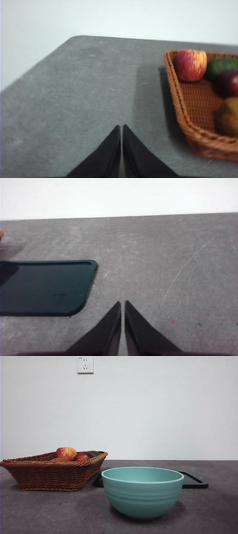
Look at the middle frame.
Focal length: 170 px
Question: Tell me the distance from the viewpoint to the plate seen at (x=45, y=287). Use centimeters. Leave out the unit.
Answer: 33.1

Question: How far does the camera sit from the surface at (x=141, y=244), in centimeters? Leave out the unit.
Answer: 46.8

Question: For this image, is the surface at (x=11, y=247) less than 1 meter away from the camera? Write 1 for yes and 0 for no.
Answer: 1

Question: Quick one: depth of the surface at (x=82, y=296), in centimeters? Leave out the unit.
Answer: 29.7

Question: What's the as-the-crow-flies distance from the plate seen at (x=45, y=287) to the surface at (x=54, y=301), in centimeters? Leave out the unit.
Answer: 5.4

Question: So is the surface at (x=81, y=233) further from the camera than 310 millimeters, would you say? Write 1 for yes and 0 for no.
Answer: 1

